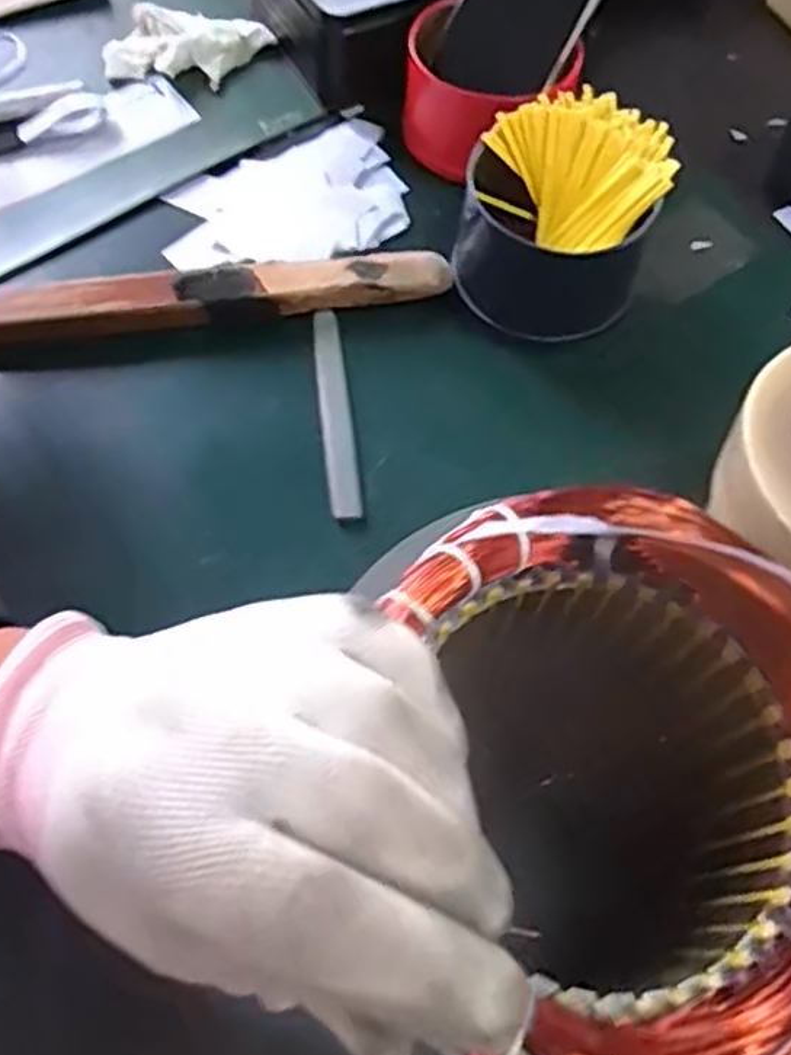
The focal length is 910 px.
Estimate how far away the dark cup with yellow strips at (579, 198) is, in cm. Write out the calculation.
Edges: (607, 92), (511, 336)
Real size ~ 13.9 cm
Size in the image = sqrt((607 - 511)**2 + (336 - 92)**2) = 262 px
Depth = focal length * real size / size in the image = 910 * 13.9 / 262 = 48.3 cm
